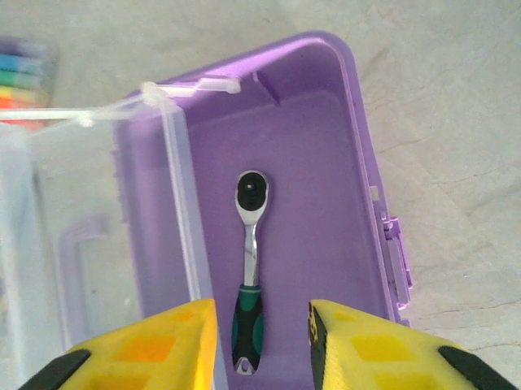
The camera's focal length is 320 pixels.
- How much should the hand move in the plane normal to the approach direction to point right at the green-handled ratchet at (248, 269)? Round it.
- Left 1 cm, then down 9 cm
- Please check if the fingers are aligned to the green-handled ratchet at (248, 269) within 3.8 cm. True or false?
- False
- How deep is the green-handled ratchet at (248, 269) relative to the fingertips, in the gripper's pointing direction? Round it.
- Roughly 13 cm
